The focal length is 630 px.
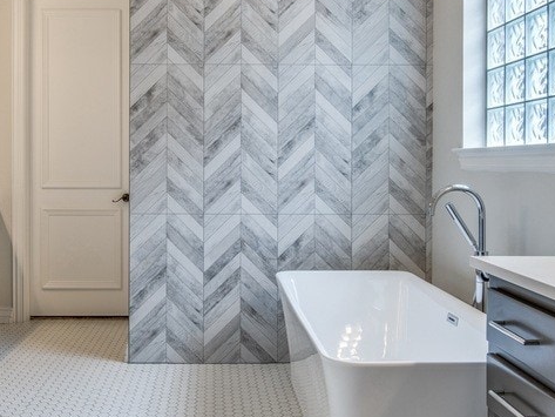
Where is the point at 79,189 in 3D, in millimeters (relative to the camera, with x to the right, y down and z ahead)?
(-1426, -139, 4398)

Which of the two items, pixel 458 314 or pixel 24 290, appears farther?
pixel 24 290

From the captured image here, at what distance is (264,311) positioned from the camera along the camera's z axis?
11.9ft

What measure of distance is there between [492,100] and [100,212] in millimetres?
2683

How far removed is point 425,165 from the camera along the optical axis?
12.0 feet

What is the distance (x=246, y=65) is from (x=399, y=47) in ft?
2.82

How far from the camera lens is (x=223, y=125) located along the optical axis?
11.5ft

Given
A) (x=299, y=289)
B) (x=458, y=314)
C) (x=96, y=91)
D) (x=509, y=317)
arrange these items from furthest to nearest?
(x=96, y=91) > (x=299, y=289) > (x=458, y=314) > (x=509, y=317)

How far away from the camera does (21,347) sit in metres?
3.77

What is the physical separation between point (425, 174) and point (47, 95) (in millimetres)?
2595

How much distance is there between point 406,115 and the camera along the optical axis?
11.9 feet

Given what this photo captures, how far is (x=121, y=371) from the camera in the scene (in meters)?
3.42

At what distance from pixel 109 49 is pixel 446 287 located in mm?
2706

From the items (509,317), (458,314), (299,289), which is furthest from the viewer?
(299,289)

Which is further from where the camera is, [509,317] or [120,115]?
[120,115]

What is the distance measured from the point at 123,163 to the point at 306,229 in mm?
1551

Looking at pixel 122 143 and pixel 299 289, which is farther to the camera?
pixel 122 143

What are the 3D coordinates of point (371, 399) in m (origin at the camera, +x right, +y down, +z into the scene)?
(0.27, 0.57, 1.97)

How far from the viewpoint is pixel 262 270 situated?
142 inches

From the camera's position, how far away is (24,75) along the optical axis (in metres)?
4.21

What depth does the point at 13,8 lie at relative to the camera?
4141 millimetres

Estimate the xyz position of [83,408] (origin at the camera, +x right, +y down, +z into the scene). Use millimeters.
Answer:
(-902, 913, 2902)

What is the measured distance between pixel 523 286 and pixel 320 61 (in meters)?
2.27
